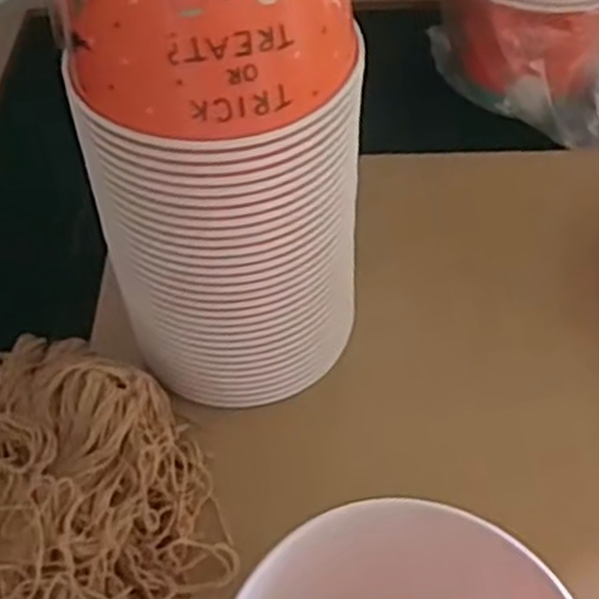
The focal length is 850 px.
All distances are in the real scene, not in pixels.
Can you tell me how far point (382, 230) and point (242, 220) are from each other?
46.1 cm

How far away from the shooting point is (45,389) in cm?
54.2

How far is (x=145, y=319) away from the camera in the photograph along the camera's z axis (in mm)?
591

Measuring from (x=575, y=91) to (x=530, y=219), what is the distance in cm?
17.6

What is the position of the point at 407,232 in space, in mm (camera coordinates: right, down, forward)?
(117, -74, 911)

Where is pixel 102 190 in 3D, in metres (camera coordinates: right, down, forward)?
(-0.117, -0.067, 0.512)

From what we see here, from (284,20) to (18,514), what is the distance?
0.315 metres

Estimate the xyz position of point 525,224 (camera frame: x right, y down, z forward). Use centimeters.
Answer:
(23.9, -8.0, 88.2)

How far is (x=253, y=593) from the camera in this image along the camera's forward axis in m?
0.404

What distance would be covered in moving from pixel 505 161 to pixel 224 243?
47.9 centimetres

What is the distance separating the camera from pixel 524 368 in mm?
893

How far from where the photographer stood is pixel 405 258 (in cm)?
91.5

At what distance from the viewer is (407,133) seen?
1.001 meters

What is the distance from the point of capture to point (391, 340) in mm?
920

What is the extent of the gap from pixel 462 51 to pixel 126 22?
1.519ft

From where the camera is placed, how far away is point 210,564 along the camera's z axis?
535mm

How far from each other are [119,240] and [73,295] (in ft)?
0.493

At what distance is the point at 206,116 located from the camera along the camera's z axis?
413 mm
